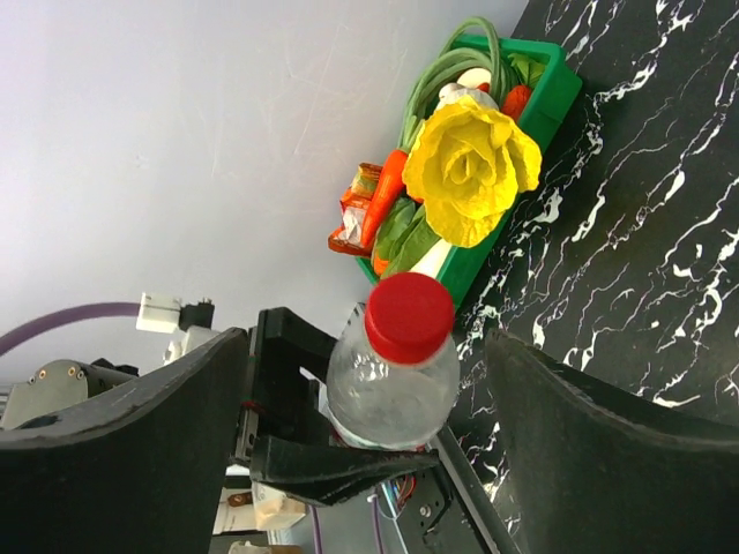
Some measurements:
> Does the red cap near <409, 317> measure less than 5 cm in width? Yes or no?
Yes.
> What camera-frame translation would place the red cap near <409, 317> exactly where the bottle near <375, 404> is (left/right, up/down, forward/back)? (in centimetres)
1.1 cm to the left / 4.4 cm down / 5.3 cm forward.
